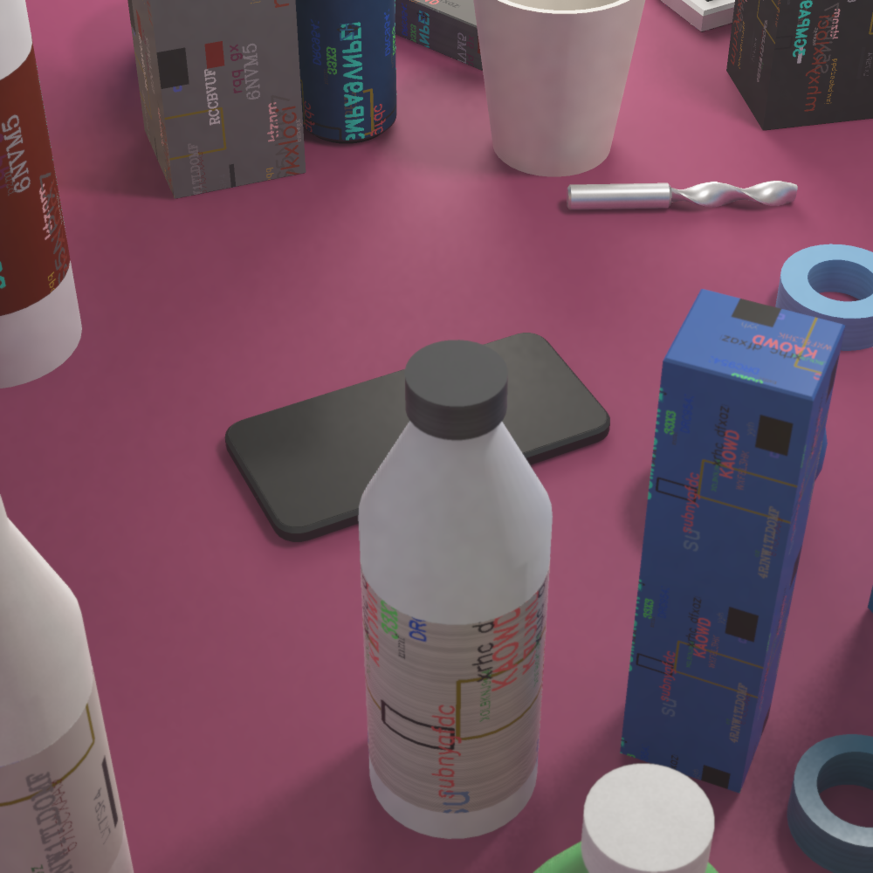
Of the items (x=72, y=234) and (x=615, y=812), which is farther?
(x=72, y=234)

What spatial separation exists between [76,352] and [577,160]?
278 mm

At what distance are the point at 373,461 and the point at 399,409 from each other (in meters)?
0.035

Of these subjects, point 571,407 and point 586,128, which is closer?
point 571,407

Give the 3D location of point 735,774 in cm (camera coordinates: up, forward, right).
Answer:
(-11.9, 62.6, 10.5)

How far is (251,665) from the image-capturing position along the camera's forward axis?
0.676 metres

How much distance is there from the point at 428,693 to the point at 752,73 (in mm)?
508

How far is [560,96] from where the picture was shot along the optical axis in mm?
880

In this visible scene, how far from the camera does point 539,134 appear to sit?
0.900m

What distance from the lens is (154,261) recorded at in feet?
2.843

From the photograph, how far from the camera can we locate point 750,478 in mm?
535

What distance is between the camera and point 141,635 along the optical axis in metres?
0.688

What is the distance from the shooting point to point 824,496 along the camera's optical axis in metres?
0.744

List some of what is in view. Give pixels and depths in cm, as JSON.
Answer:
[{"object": "bottle", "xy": [454, 602], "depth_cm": 53.7}]

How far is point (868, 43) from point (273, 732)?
50.5cm

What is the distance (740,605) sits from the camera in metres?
0.571

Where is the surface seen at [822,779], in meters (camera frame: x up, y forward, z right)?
(-0.121, 0.626, 0.136)

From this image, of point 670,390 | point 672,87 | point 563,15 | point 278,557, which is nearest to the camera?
point 670,390
